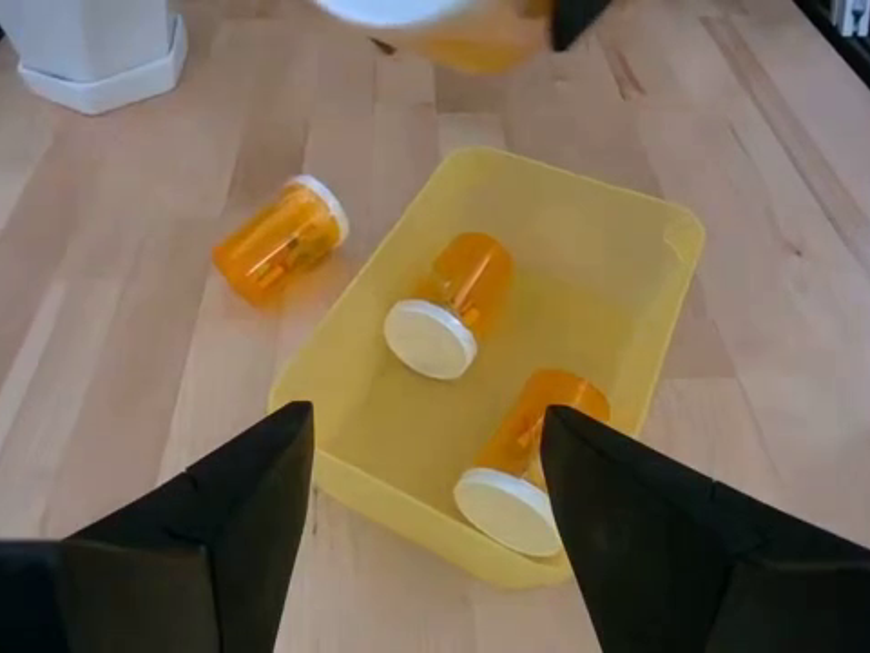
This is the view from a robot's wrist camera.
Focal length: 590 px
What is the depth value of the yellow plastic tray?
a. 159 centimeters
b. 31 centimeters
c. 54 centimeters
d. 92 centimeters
b. 31 centimeters
